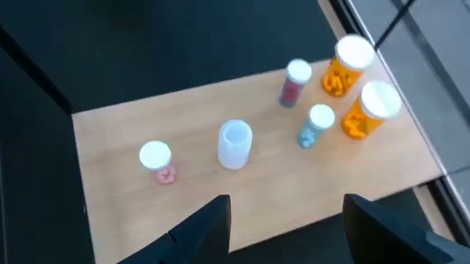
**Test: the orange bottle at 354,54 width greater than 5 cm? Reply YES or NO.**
NO

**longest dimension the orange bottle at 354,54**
About 7.5 cm

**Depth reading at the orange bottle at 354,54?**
About 32.5 cm

